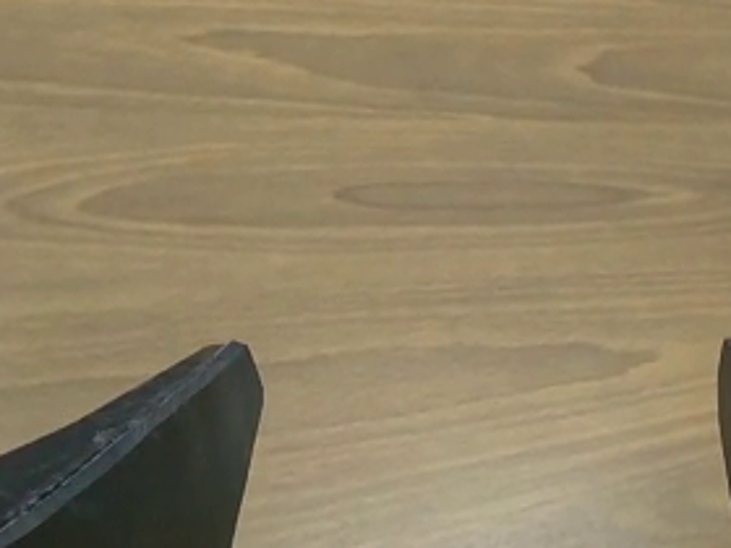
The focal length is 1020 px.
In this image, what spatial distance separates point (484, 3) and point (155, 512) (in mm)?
412

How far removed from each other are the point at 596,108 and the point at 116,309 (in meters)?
0.246

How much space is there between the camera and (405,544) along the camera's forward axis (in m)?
0.360

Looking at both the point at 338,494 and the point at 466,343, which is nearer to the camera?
the point at 338,494

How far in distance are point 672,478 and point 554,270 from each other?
100 mm

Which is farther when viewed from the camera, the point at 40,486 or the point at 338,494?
the point at 338,494

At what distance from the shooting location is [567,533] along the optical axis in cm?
38.0

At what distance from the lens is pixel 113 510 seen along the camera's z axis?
10.7 centimetres

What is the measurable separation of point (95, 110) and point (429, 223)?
13.4 centimetres

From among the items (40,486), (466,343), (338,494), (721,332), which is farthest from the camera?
(721,332)

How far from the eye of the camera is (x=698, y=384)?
16.92 inches

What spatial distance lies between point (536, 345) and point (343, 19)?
16.8 cm

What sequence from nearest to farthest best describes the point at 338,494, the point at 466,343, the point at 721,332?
the point at 338,494 < the point at 466,343 < the point at 721,332

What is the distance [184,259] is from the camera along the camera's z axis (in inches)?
15.01

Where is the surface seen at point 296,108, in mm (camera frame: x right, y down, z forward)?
(-27, -68, 427)

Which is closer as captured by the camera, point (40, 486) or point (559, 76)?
point (40, 486)

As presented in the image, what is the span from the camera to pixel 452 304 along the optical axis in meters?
0.409

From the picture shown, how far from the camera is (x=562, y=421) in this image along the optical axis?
400mm

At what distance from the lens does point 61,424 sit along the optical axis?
13.52 inches

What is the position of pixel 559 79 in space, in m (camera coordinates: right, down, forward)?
(0.094, -0.094, 0.484)

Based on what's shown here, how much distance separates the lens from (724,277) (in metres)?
0.462

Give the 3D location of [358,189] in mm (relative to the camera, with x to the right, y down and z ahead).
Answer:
(-2, -34, 419)

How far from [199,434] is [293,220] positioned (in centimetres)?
27.3
